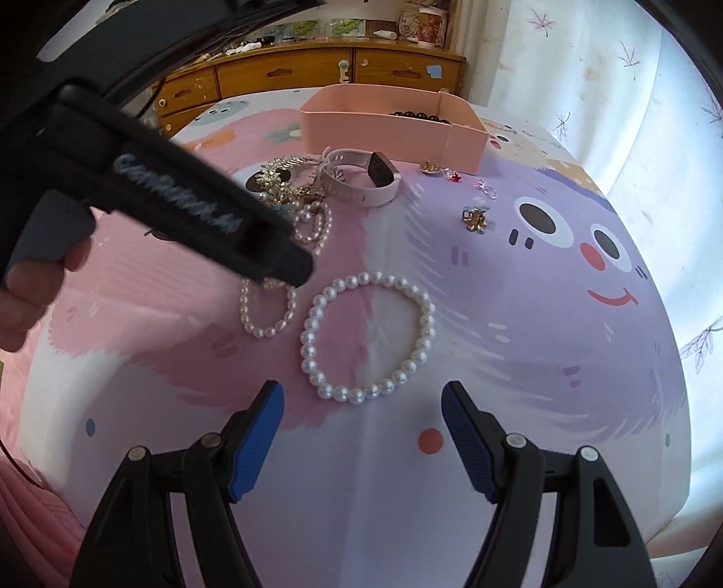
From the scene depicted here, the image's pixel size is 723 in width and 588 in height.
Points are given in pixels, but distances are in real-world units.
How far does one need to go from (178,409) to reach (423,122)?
0.28m

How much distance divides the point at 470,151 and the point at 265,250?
0.23 m

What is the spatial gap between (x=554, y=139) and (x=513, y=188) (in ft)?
1.04

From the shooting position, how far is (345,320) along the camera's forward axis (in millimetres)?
150

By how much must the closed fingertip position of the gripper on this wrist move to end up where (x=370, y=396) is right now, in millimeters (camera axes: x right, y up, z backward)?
(3, -5, 0)

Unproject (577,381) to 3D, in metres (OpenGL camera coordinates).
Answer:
(0.137, -0.044, -0.134)

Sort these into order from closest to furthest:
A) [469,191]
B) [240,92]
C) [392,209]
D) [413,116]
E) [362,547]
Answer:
[362,547], [392,209], [469,191], [413,116], [240,92]

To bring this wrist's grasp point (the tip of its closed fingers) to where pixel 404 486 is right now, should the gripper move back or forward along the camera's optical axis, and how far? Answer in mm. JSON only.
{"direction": "back", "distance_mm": 21}

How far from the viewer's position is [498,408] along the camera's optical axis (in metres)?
0.13

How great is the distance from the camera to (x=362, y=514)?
101mm

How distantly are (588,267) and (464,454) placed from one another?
0.21 metres

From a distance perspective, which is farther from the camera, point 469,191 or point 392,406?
point 469,191

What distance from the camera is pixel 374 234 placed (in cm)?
18.3

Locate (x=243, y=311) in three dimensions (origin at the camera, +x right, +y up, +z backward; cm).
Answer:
(-6.9, 0.0, -15.0)

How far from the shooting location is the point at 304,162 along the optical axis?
0.733 ft

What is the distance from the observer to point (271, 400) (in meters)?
0.10

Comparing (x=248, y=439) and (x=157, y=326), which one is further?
(x=157, y=326)

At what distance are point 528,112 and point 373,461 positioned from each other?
26.64 inches

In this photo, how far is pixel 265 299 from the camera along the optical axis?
0.15 metres

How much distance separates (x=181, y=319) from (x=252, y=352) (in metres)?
0.06

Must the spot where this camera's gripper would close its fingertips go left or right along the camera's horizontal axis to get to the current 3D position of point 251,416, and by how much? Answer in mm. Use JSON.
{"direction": "left", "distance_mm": 41}

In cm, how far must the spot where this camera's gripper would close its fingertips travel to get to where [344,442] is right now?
2.8

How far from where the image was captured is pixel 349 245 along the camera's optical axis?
6.99 inches

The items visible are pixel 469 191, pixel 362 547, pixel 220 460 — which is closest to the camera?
pixel 220 460

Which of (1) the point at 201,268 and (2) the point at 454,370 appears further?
(1) the point at 201,268

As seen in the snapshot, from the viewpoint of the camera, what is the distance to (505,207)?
21.1cm

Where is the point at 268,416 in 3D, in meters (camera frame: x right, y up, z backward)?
(-0.036, -0.040, -0.095)
